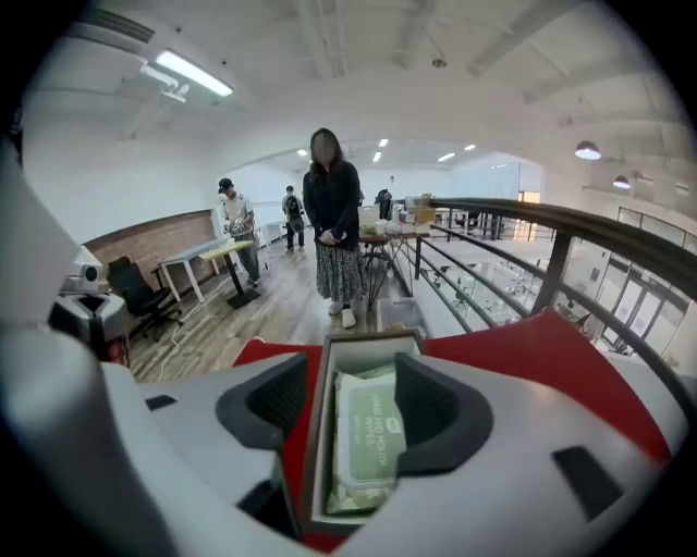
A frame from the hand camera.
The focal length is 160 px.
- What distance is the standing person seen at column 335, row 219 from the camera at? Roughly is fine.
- Estimated at 1.2 m.
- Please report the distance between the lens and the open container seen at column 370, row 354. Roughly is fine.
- Roughly 0.2 m.
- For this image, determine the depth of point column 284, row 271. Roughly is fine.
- I'd estimate 2.9 m.
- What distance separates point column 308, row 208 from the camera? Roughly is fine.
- It's 1.2 m away.
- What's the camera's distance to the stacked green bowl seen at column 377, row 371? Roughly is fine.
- I don't see the stacked green bowl anywhere in the frame.
